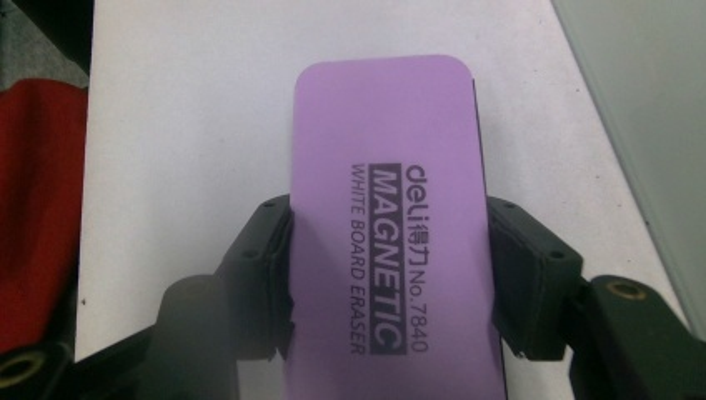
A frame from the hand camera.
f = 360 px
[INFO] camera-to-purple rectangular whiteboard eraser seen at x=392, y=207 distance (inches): 3.1
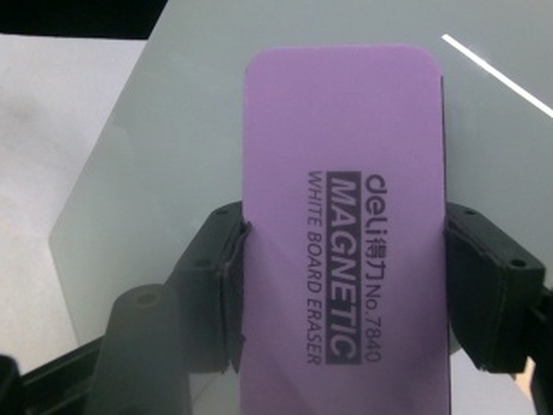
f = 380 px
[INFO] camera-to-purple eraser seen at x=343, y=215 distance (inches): 3.5
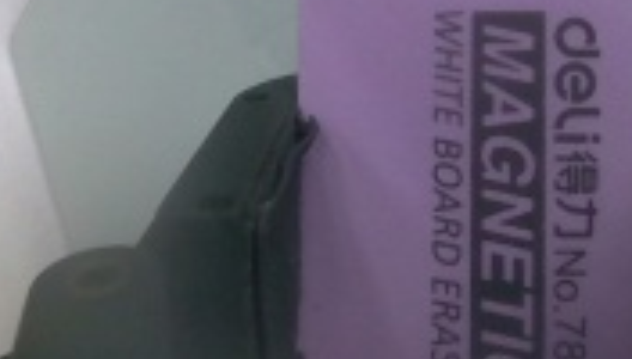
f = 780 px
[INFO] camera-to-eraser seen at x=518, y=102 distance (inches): 3.4
